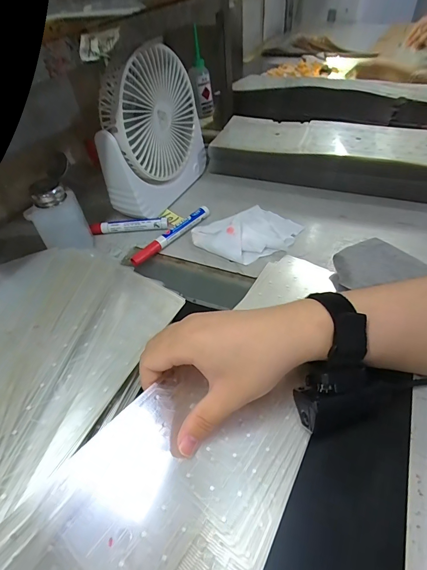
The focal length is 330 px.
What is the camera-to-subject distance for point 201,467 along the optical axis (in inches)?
9.61

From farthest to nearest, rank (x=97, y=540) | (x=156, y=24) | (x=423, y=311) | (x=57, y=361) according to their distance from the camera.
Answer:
(x=156, y=24)
(x=57, y=361)
(x=423, y=311)
(x=97, y=540)

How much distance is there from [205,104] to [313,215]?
18.93 inches

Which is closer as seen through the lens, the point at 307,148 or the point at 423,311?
the point at 423,311

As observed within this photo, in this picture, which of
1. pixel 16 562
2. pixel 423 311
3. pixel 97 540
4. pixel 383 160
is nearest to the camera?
pixel 16 562

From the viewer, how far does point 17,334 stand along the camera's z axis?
0.295 meters

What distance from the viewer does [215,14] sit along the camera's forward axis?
1.721 feet

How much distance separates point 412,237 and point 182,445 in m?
0.378

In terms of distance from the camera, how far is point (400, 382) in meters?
0.276

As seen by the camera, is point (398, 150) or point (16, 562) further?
point (398, 150)

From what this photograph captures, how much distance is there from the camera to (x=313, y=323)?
24.2cm

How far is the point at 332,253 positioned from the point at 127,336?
27.3 centimetres

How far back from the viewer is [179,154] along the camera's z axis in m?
0.506

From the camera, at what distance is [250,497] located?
233 mm

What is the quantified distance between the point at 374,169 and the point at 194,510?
460mm

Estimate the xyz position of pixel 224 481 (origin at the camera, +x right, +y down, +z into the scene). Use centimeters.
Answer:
(0.8, 14.4, 23.9)

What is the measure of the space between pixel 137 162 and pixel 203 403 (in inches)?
12.88

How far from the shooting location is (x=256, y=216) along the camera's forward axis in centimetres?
46.9

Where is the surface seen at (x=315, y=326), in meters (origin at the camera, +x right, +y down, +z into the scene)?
(0.075, 0.030, 0.240)

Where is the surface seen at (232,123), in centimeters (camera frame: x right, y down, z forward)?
(3.4, -29.2, 59.3)

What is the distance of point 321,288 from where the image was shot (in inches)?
14.56

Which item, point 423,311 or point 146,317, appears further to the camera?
point 146,317

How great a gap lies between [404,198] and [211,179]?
0.308 meters
